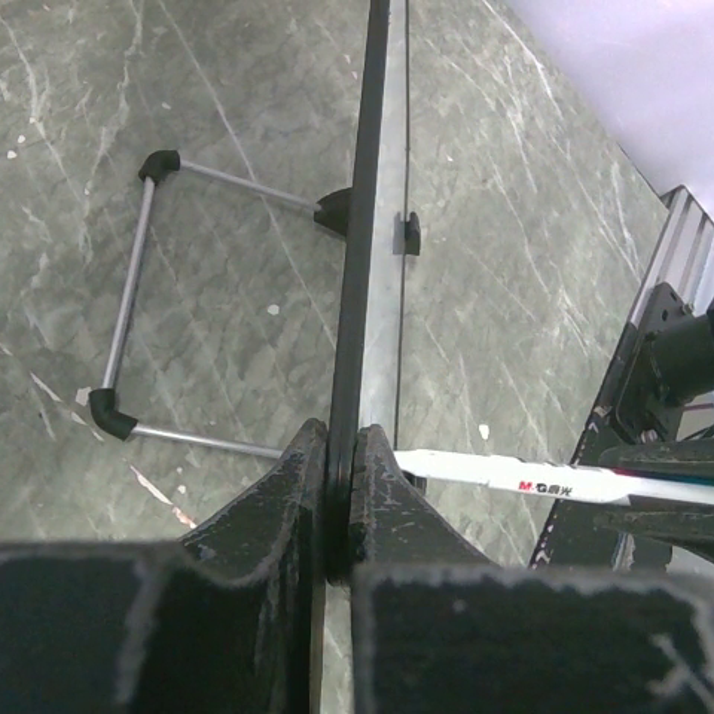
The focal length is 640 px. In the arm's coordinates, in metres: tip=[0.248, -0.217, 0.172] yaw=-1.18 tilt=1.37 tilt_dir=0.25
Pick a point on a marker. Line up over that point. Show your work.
Marker: at (591, 484)
Spot straight below the gripper: (142, 540)
Offset right in the image ≈ 0.078 m
Offset up in the image ≈ -0.001 m
Image right, in the arm's axes = (cos(yaw), sin(yaw)) = (cos(-1.18), sin(-1.18)) = (0.381, -0.925)
Image up, in the arm's axes = (-sin(yaw), cos(yaw)) = (0.925, 0.381)
Move = offset right × image right + offset up × image up = 0.078 × (0.381, -0.925) + (-0.001) × (0.925, 0.381) = (0.029, -0.073) m
Target = tip + move = (0.248, -0.217) + (0.029, -0.073) = (0.277, -0.290) m
Distance to move = √(0.029² + (-0.073)²) = 0.079 m
Already lined up (within 0.02 m)? 0.079 ≥ 0.02, so no
